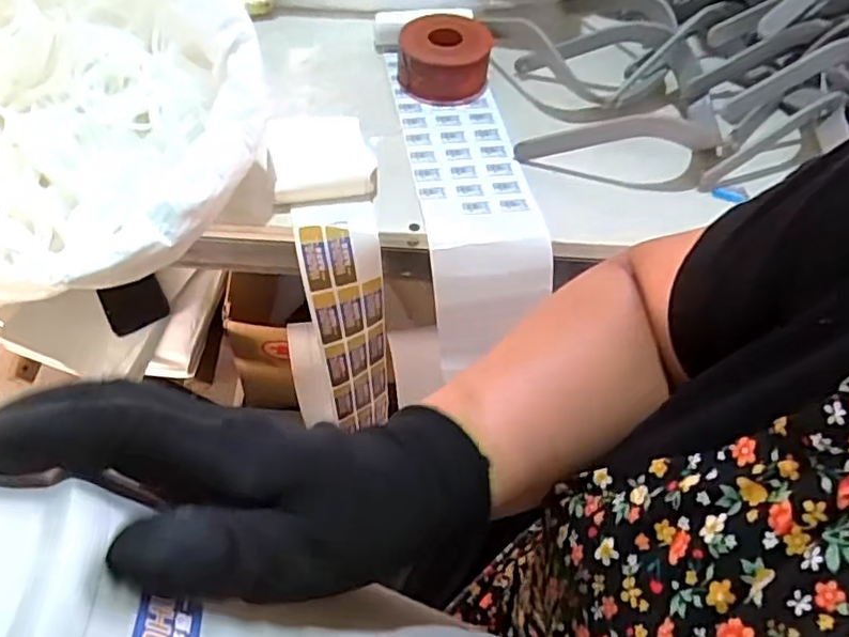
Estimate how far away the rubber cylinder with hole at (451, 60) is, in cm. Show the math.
Endpoints: (397, 60), (490, 59)
Physical size ≈ 10.2 cm
Apparent size = √((490 − 397)² + (60 − 59)²) = 93 px
Focal length ≈ 640 px
Depth = focal length × physical size ÷ apparent size = 640 × 10.2 ÷ 93 = 70.2 cm
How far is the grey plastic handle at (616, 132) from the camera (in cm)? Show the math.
Endpoints: (514, 145), (720, 145)
Physical size ≈ 19.4 cm
Apparent size = 720 − 514 = 206 px
Depth = focal length × physical size ÷ apparent size = 640 × 19.4 ÷ 206 = 60.3 cm
